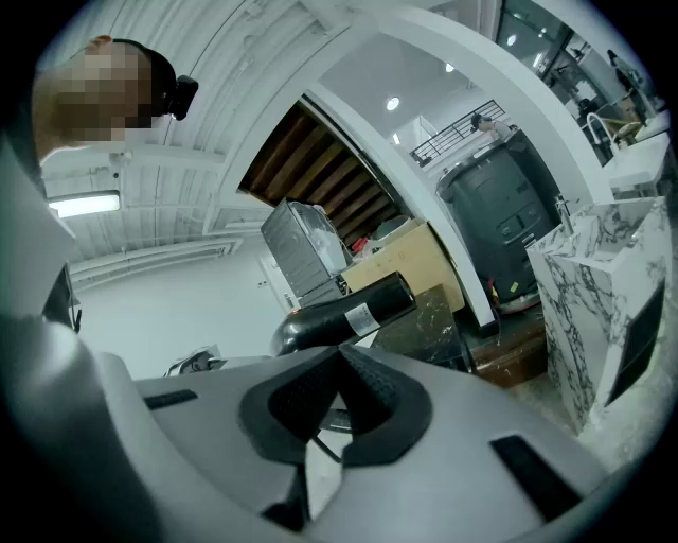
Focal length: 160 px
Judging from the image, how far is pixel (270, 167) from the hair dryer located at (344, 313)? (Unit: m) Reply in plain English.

As the crow flies, pixel (270, 167) to the hair dryer located at (344, 313) is 2.19 metres.

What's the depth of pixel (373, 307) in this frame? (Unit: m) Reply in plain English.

From the lens, pixel (373, 307) is about 0.16 metres away.

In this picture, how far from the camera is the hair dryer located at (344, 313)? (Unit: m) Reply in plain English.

The hair dryer located at (344, 313) lies at roughly 0.17 metres from the camera.

